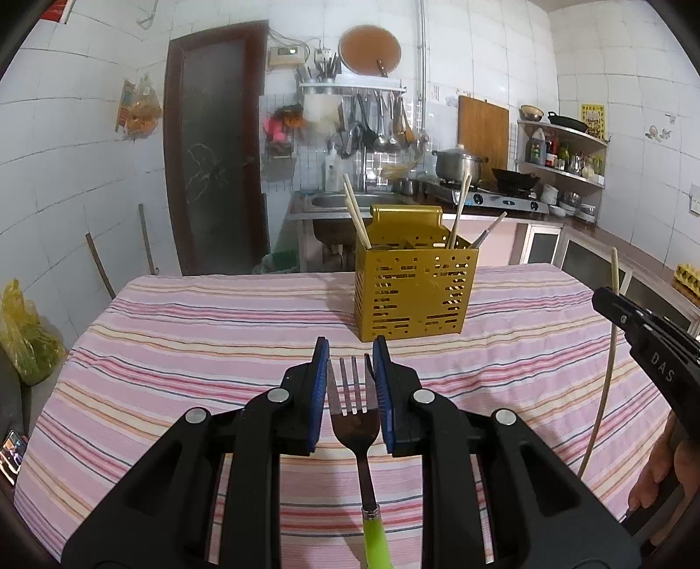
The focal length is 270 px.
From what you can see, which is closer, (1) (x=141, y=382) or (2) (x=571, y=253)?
(1) (x=141, y=382)

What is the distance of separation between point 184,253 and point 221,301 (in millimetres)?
1472

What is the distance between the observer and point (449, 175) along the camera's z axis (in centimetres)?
123.2

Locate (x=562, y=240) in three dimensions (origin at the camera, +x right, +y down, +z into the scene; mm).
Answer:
(1273, -228, 1241)

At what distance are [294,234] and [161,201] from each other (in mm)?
933

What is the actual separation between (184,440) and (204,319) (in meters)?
0.37

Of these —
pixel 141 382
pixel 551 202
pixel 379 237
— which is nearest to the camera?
pixel 141 382

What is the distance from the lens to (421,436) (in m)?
0.06

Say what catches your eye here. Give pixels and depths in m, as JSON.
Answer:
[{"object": "striped desk", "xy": [175, 342], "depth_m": 0.319}, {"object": "fork", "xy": [353, 418], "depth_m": 0.097}, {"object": "yellow caddy", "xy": [413, 293], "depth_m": 0.334}]

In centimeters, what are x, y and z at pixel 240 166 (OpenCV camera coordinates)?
(-64.3, -65.9, 140.5)

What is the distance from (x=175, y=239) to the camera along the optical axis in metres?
1.51

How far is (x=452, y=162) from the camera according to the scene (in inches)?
47.06

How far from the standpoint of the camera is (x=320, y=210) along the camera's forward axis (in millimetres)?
1048

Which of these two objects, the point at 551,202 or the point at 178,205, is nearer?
the point at 178,205

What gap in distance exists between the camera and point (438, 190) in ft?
4.22

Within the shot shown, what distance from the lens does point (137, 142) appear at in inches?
45.56

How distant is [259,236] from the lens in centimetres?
160.8

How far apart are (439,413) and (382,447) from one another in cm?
18.9
